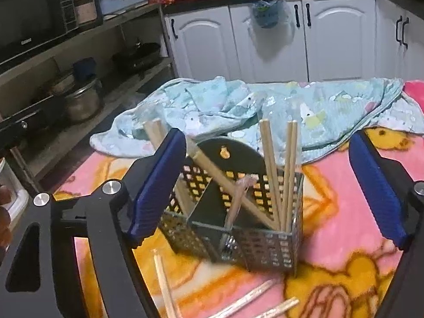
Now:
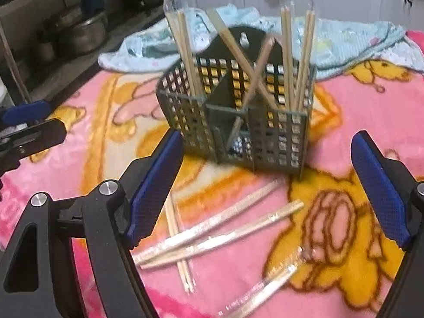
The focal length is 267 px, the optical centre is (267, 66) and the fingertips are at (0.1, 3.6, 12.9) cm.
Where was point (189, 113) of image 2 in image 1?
[177, 224]
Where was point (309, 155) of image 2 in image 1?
[303, 251]
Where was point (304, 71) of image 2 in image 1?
[288, 183]
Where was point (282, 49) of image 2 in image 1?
[265, 161]
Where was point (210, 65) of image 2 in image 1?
[195, 173]
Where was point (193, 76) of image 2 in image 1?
[178, 184]
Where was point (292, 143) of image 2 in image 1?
[282, 253]
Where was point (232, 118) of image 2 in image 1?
[220, 232]
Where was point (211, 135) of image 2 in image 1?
[202, 242]
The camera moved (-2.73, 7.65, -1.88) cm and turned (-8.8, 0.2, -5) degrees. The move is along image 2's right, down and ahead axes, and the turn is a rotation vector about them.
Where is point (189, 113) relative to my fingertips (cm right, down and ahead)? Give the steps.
Same point in image 1: (177, 224)
Lens distortion: too large to triangulate
Depth ≈ 29.2 cm
Right of the camera ≈ -8.8 cm
Down from the camera ≈ 5.3 cm
Offset = (right, down, depth) - fingertips = (-8.8, 5.3, 29.2) - (0.1, 3.6, 12.9) = (-8.9, 1.7, 16.3) cm
Would the fingertips close on that exact spot? no
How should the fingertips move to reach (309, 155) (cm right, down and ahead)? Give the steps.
Same point in image 1: (303, 251)
Lens distortion: too large to triangulate
Depth ≈ 33.1 cm
Right of the camera ≈ 5.6 cm
Down from the camera ≈ 11.6 cm
Offset = (right, down, depth) - fingertips = (5.6, 11.6, 33.1) - (0.1, 3.6, 12.9) = (5.5, 8.0, 20.2) cm
Would the fingertips close on that exact spot? no
